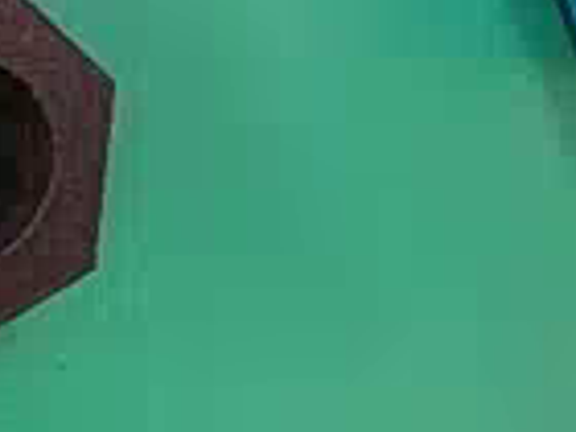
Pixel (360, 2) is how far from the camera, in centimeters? 36.6 cm
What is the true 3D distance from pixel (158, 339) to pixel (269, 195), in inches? 2.8 in
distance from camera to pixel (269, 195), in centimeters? 34.0 cm
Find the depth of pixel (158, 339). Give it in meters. 0.309 m
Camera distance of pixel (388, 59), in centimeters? 38.1 cm
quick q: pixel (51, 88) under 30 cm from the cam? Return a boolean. True
